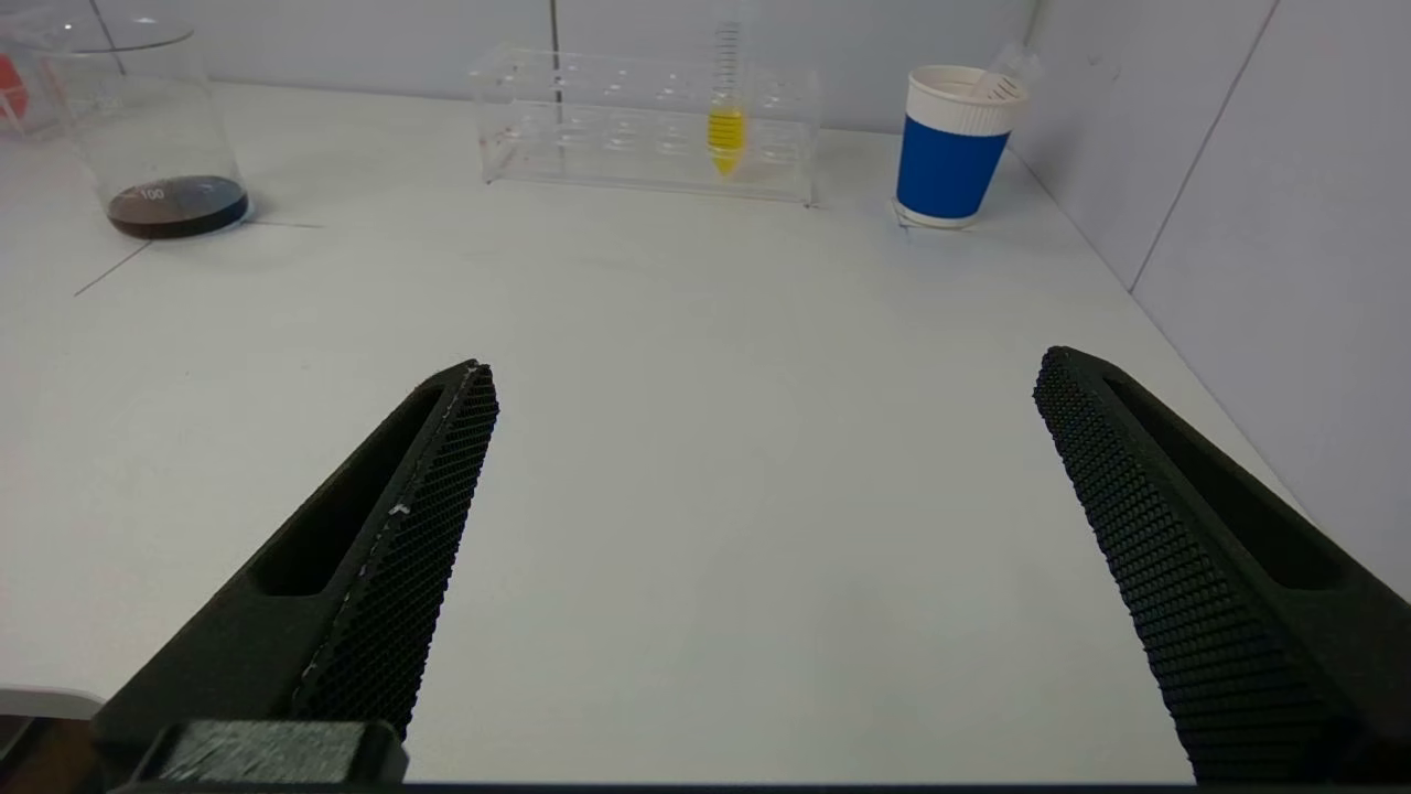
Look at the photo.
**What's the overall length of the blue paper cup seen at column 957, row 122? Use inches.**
approximately 4.4 inches

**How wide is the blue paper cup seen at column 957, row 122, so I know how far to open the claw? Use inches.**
approximately 2.5 inches

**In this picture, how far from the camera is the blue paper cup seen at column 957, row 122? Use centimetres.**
approximately 45.0 centimetres

